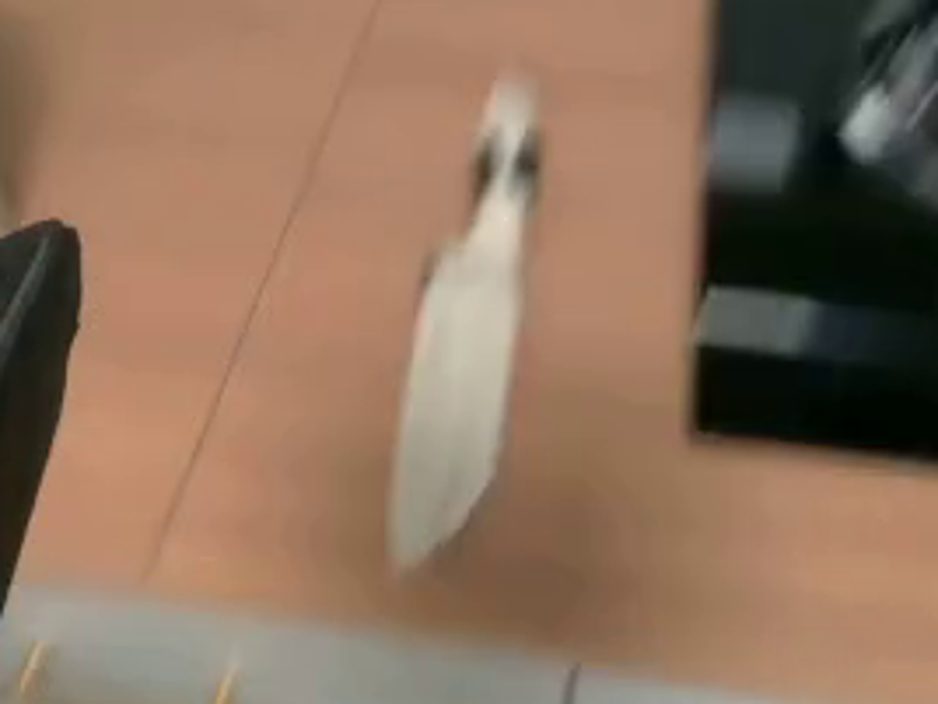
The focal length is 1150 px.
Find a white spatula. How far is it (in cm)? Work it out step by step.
Pixel: (467, 309)
Edge pixels: (419, 318), (516, 332)
Span in pixels = sqrt((516 - 419)^2 + (332 - 318)^2) = 98 px
Actual span ≈ 3.9 cm
Depth = focal length * actual span / span in pixels = 1150 * 3.9 / 98 = 45.8 cm
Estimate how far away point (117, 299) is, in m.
0.487
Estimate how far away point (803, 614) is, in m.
0.388
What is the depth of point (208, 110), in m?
0.566
